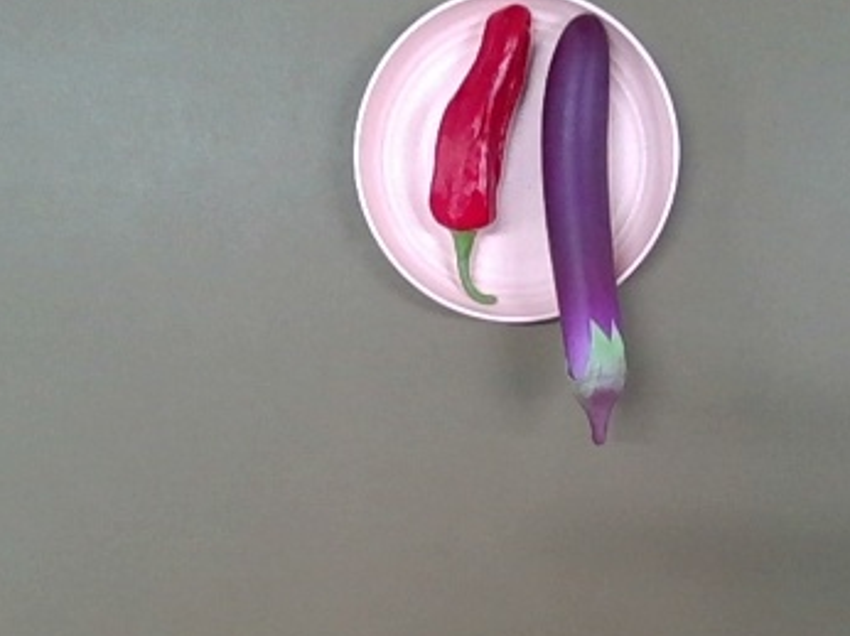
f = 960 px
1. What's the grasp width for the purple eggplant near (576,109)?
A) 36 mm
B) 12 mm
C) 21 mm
A
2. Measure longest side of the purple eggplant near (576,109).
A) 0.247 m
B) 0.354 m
A
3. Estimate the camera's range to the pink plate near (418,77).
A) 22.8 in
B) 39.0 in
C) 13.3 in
A
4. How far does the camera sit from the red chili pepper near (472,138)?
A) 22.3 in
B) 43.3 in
A
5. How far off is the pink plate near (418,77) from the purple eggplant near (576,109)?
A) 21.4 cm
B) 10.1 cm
B
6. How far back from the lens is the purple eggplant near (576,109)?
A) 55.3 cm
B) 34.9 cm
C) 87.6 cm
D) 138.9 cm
A
